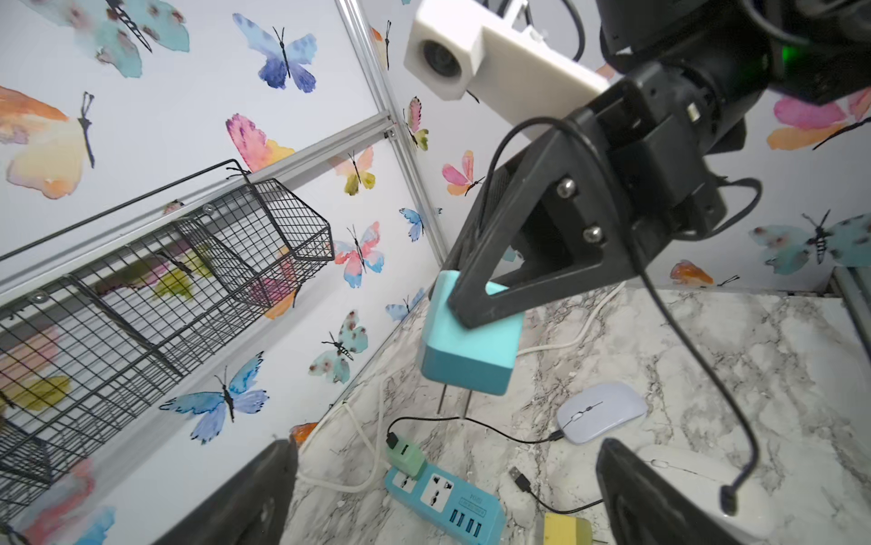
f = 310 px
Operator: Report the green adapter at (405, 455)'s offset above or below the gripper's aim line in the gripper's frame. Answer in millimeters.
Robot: down by 271
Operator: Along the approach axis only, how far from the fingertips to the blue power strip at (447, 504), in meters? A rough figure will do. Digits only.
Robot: 0.15
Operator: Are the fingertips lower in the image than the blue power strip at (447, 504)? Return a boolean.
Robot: False
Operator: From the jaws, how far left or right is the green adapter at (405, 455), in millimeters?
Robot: left by 42
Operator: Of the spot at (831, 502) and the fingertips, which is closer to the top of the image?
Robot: The fingertips
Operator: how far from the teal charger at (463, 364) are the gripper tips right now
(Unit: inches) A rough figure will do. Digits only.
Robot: 1
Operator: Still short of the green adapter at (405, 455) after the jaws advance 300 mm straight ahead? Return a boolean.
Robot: False
